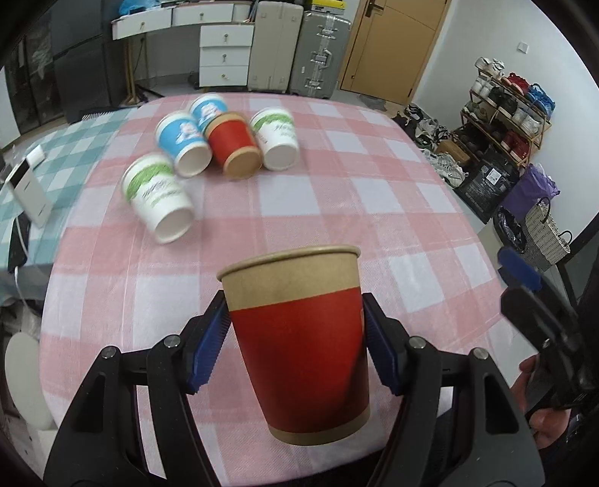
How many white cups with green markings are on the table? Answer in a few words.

Two cups

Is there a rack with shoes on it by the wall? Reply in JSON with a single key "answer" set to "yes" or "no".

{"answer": "yes"}

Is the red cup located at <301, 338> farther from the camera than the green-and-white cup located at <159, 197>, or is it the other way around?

The green-and-white cup.

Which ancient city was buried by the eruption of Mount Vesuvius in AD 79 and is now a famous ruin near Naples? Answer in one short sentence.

The city was Pompeii.

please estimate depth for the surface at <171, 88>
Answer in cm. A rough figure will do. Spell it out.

One hundred fifty-five centimetres.

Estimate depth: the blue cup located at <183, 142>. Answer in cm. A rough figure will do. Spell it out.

Twenty-eight centimetres.

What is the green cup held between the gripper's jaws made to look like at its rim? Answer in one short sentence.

The cup in the gripper is red, not green, and it has a tan band at its rim.

